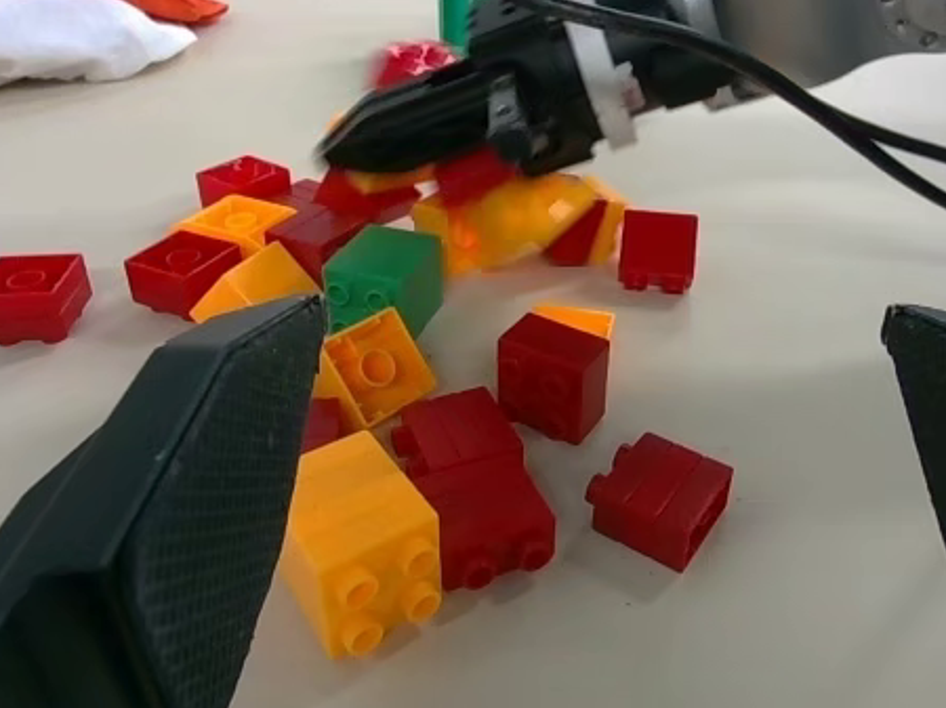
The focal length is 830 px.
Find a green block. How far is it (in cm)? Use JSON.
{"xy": [387, 267], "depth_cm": 28.2}
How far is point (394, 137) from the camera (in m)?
0.288
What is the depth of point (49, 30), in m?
0.582
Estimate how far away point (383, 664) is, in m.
0.198
